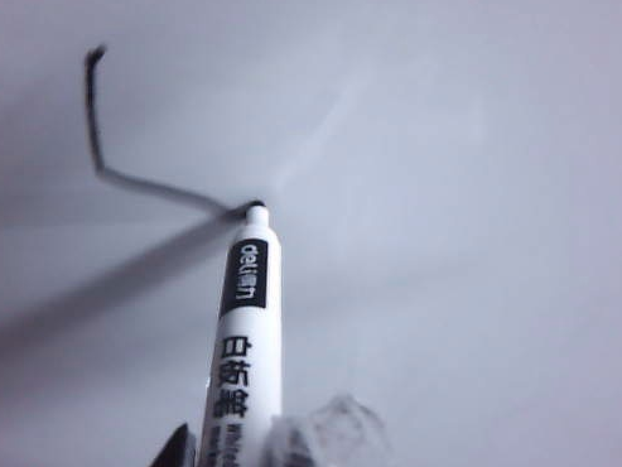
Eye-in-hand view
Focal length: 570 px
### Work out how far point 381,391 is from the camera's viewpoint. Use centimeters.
24.5cm from the camera.

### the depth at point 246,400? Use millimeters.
It's about 104mm away.

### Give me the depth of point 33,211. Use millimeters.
It's 212mm away.

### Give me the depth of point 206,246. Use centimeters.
20.9cm from the camera.

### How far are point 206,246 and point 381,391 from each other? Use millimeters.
About 98mm, straight-line.

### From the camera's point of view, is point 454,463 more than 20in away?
no

